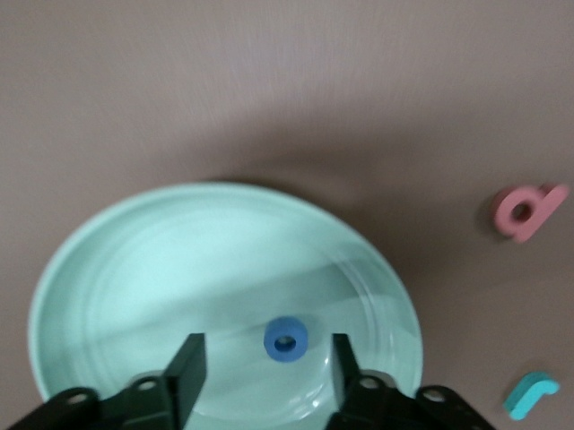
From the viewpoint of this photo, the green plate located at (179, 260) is 7 inches away.
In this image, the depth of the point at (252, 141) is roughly 7 inches.
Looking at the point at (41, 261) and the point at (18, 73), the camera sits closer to the point at (18, 73).
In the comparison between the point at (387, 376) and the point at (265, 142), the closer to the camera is the point at (387, 376).
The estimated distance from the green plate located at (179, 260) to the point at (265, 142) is 3 inches.
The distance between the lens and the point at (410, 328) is 7 inches.
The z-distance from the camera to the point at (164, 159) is 7 inches.
